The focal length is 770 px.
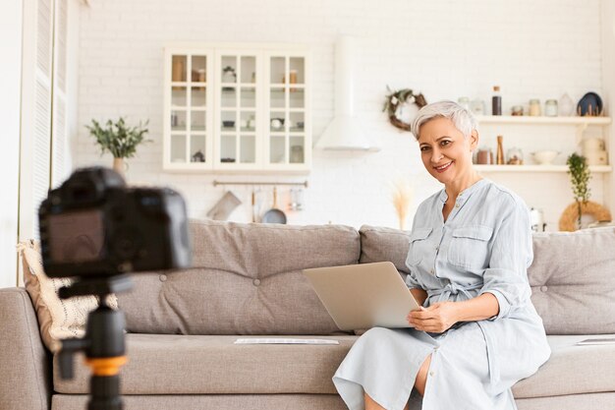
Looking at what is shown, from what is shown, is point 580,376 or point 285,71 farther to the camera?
point 285,71

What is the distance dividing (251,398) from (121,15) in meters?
4.40

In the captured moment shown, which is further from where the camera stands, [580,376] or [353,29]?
[353,29]

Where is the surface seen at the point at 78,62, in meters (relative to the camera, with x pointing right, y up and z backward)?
(-1.79, 1.11, -6.02)

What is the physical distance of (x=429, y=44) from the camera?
20.7ft

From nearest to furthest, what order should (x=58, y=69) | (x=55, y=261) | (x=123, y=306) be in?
(x=55, y=261) < (x=123, y=306) < (x=58, y=69)

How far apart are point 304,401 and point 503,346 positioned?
66 centimetres

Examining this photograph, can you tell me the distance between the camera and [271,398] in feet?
8.21

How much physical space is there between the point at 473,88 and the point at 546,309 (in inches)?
141

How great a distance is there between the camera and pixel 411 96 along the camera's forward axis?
6.21 meters

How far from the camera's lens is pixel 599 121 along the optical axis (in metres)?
6.25

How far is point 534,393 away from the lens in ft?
8.01

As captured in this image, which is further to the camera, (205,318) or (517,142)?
(517,142)

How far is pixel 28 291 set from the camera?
2.62m

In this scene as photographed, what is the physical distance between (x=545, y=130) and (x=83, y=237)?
19.3 ft

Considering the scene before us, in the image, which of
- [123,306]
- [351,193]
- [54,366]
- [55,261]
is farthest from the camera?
[351,193]

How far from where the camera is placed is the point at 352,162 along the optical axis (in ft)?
20.5

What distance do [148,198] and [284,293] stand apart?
6.96ft

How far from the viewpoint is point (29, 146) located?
4.16 m

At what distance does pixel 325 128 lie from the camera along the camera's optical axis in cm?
623

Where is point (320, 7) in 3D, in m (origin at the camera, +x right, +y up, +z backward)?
(0.11, 1.61, -6.27)

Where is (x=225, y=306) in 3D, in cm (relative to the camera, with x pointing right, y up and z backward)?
(-32, -40, -304)

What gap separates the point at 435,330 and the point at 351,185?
4044 millimetres
